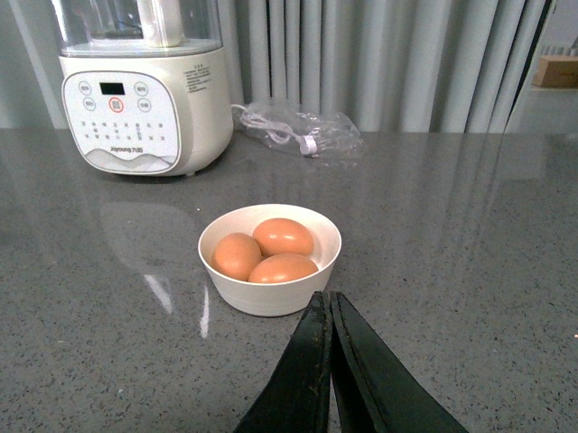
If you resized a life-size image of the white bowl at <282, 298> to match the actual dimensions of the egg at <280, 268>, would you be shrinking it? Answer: Yes.
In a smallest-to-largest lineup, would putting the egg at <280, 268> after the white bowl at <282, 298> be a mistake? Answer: Yes.
